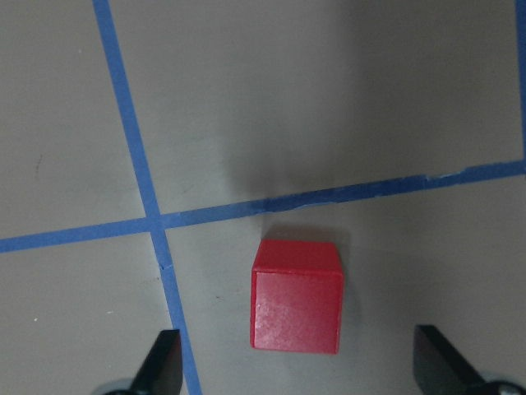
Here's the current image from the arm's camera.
Input: Looking at the red block, how wide is it (cm)?
Output: 4.8 cm
Input: Looking at this photo, what's the depth of the red block (cm)?
Output: 20.3 cm
